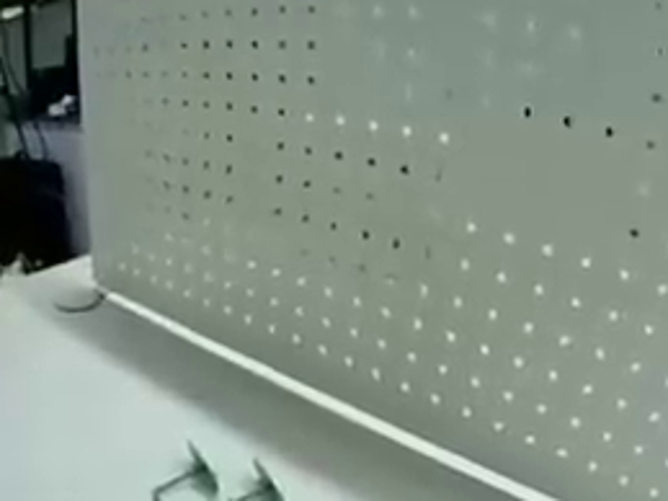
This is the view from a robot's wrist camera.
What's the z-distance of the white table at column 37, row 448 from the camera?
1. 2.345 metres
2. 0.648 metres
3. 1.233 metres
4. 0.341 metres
4
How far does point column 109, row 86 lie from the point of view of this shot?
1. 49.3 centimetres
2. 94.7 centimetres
1
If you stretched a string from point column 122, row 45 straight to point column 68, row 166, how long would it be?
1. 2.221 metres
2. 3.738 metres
1
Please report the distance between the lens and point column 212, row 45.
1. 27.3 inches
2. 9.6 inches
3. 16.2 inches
3
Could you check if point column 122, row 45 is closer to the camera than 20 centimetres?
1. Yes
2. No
2
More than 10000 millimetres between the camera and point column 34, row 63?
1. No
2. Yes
1
